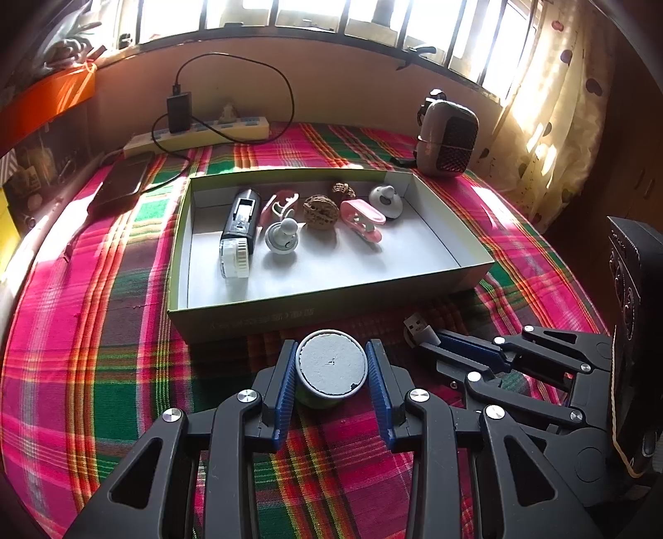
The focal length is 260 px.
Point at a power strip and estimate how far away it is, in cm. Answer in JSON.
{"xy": [245, 128], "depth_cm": 34.1}
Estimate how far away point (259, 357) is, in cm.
14.2
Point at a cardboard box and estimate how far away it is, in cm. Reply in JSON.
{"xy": [427, 255], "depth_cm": 23.0}
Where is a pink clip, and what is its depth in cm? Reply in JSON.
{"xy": [360, 216], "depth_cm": 22.0}
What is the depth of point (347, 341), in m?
0.119
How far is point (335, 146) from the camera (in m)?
0.391
